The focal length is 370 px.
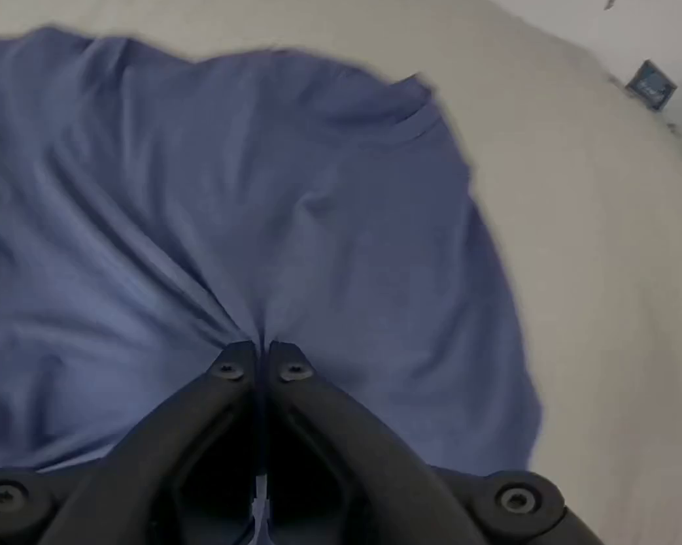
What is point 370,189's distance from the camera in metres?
0.256

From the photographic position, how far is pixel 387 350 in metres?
0.214

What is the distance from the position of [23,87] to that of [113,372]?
0.750ft

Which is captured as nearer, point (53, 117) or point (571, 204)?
point (53, 117)

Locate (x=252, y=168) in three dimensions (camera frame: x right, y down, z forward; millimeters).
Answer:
(-57, -67, 227)

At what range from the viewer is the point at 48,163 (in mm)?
174

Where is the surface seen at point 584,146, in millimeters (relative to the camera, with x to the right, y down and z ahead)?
(362, -154, 451)

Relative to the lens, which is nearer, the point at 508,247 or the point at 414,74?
the point at 508,247

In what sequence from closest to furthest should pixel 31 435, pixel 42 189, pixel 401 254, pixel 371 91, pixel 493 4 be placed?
pixel 31 435
pixel 42 189
pixel 401 254
pixel 371 91
pixel 493 4

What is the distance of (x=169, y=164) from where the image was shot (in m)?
0.209

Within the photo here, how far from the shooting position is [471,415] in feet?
0.733

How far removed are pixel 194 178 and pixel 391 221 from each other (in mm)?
133

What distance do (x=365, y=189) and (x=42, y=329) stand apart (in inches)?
8.63

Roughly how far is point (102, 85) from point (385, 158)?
226 mm

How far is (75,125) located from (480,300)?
1.004 ft

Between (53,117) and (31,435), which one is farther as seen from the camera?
(53,117)

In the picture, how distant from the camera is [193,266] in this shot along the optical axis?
190 mm

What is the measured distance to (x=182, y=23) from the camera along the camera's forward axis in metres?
0.281

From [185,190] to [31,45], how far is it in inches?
8.73

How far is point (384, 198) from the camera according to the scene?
10.16 inches

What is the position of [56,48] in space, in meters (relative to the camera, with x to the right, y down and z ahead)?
(-0.237, -0.181, 0.205)

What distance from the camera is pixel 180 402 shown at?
0.080 meters

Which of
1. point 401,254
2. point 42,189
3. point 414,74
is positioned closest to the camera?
point 42,189
